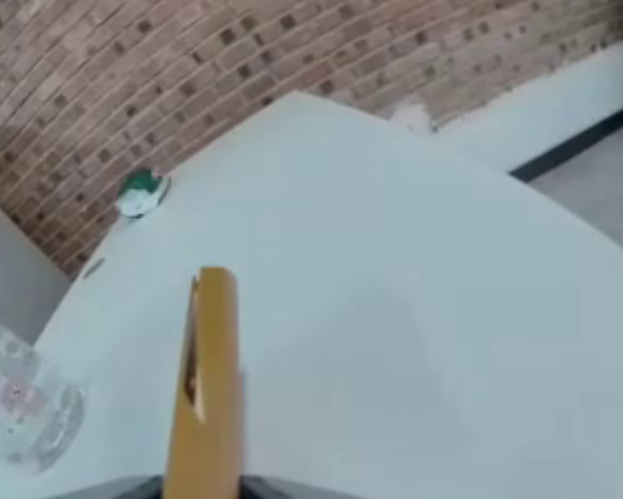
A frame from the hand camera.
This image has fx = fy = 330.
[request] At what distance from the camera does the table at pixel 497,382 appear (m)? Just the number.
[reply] 0.130
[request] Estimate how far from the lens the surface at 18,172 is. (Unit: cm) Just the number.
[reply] 94.2
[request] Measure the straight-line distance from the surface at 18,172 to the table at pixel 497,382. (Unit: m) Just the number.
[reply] 1.434
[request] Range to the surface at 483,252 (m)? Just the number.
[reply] 0.190
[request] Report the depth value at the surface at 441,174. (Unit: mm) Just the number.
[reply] 269
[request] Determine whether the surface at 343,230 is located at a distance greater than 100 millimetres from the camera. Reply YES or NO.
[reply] YES
